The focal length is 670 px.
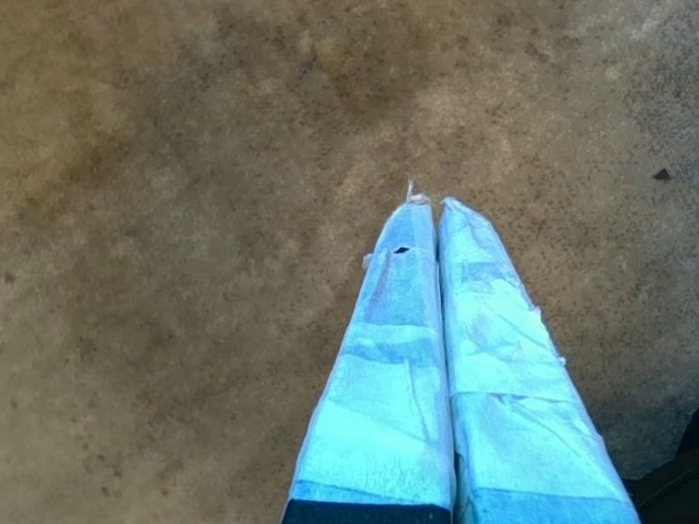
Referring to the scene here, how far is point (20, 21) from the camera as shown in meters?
0.549

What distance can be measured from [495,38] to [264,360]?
1.103 ft

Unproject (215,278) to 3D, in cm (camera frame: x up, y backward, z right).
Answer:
(-1.4, -57.6, -11.4)

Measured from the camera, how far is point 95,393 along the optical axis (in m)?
0.591

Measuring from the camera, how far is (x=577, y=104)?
55.3 cm

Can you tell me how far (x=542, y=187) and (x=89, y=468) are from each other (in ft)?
1.532

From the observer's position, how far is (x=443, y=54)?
0.549 metres

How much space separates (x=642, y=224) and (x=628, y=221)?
1.3cm

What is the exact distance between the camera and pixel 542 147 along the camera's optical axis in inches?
21.97

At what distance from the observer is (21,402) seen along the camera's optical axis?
593 millimetres

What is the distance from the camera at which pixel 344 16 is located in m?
0.546

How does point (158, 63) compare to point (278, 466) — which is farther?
point (278, 466)

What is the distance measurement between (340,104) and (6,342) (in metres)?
0.354

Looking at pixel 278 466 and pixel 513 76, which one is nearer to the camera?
pixel 513 76

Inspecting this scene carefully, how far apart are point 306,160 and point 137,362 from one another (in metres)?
0.229

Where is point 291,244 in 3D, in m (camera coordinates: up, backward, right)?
(0.016, -0.571, -0.049)

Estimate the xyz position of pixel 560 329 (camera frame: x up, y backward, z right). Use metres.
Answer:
(-0.059, -0.577, 0.185)

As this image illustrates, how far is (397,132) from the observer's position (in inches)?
21.97

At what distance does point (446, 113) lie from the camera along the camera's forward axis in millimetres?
555

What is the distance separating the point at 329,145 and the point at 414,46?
0.354 ft

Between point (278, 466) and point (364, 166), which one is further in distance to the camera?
point (278, 466)
